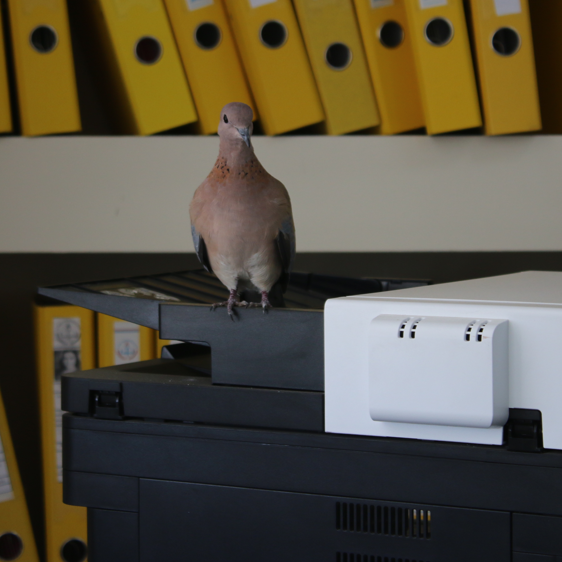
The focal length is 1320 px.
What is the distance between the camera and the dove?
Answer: about 39.9 inches
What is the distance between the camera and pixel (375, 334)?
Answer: about 32.7 inches
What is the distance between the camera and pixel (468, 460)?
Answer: about 32.1 inches
